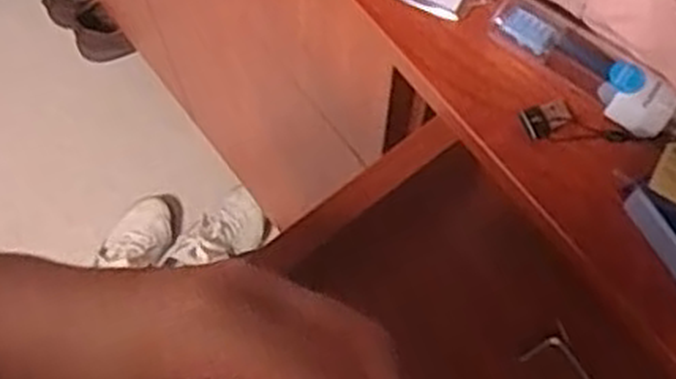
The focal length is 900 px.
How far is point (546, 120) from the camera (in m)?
0.413
